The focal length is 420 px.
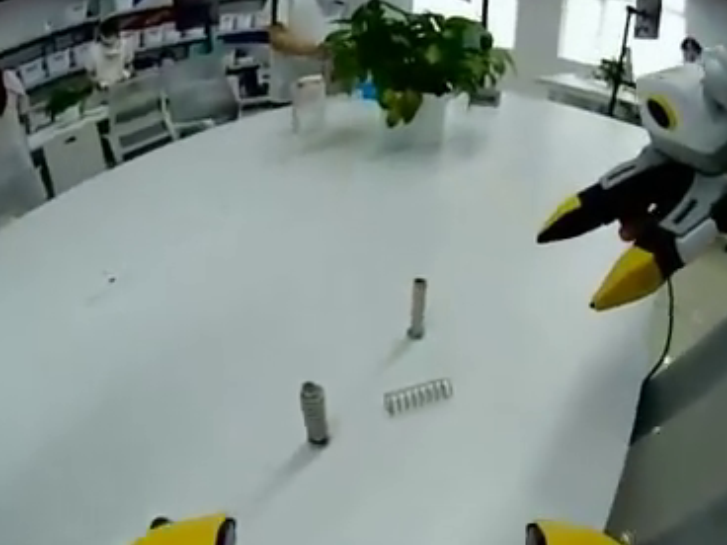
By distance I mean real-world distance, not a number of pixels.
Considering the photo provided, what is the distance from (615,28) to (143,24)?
19.228ft

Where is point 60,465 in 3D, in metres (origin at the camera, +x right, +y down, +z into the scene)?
(-0.259, 0.147, 0.255)

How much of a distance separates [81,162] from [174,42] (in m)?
3.30

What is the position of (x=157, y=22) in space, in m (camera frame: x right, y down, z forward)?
(-2.740, -3.420, 4.365)

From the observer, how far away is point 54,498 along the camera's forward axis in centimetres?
22.8

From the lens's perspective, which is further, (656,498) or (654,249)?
(656,498)

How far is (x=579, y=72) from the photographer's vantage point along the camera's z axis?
435.6cm

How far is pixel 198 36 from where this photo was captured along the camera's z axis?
4.74 meters

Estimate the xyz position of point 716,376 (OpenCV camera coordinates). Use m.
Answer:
(0.288, 0.073, 0.245)

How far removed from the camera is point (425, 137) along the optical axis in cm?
86.0

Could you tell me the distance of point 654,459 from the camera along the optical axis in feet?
0.89

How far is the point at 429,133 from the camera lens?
0.86m

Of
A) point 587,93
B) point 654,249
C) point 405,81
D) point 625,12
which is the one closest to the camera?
point 654,249

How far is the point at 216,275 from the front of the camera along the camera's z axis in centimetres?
47.7

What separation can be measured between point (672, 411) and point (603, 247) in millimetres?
295

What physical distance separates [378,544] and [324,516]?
39 mm

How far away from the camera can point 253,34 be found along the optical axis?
4.95 m

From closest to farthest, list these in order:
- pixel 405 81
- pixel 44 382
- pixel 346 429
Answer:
pixel 346 429 → pixel 44 382 → pixel 405 81

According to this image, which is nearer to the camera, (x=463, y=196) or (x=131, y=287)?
(x=131, y=287)

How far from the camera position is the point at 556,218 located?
300 mm

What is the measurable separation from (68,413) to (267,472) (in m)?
0.21

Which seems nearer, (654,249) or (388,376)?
(654,249)

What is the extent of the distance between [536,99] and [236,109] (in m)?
1.59
